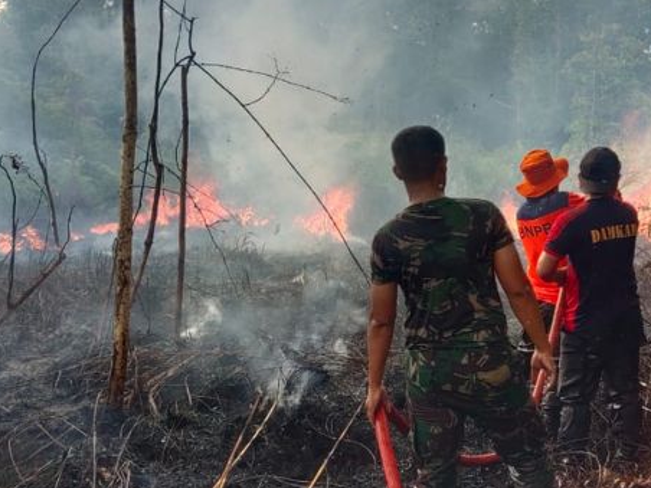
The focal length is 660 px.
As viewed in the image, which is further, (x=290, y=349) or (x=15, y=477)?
(x=290, y=349)

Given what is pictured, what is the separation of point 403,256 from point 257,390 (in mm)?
2830

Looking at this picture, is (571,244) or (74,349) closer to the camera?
(571,244)

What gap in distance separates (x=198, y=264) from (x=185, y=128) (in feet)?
21.5

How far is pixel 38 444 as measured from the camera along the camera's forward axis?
486 cm

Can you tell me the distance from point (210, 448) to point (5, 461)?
1.38 meters

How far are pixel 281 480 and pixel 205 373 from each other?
1641 millimetres

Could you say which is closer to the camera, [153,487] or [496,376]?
[496,376]

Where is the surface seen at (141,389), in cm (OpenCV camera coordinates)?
(-146, 116, 540)

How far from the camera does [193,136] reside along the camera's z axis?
1124 inches

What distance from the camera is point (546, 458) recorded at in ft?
10.7

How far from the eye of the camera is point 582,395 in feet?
14.8

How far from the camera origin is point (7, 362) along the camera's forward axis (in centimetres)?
655

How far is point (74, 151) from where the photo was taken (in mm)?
26334

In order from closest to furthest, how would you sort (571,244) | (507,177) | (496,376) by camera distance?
(496,376) → (571,244) → (507,177)

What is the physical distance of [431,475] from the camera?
128 inches

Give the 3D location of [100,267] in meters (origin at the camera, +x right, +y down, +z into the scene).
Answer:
(-3.16, 0.32, 9.54)

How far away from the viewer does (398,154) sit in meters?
3.18

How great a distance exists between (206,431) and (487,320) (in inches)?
109

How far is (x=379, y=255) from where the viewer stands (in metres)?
3.23

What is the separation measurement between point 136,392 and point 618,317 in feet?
11.9

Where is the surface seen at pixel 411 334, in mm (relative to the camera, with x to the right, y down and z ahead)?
(428, 450, 3276)

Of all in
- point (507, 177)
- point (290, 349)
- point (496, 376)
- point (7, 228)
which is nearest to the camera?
point (496, 376)
